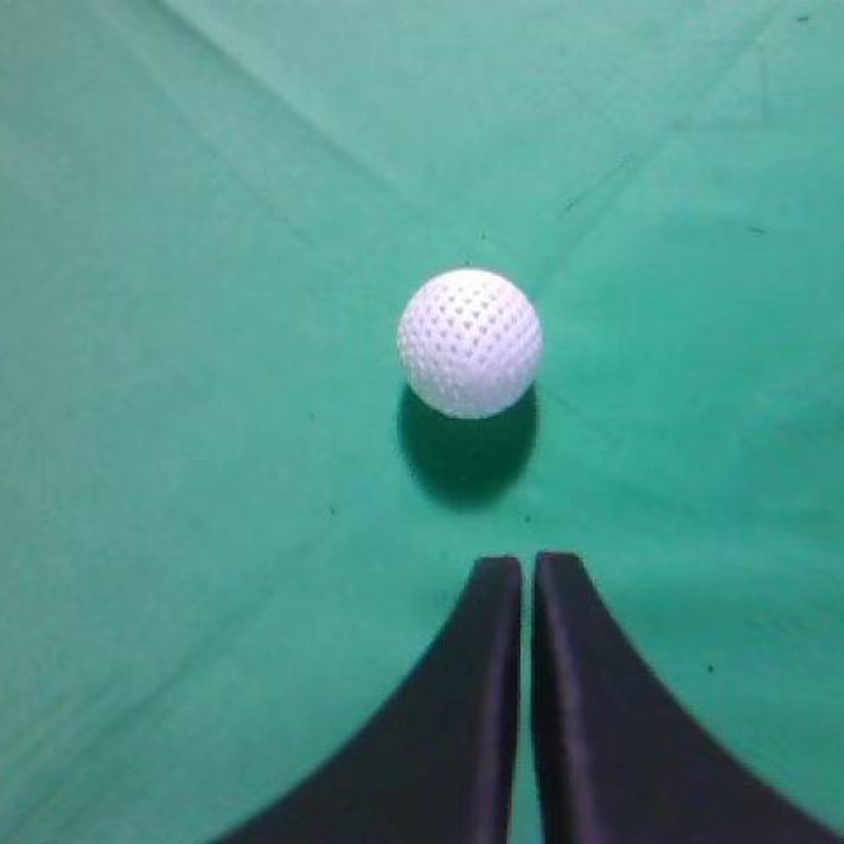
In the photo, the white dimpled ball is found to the left of the gripper.
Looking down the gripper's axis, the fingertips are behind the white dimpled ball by 11 cm.
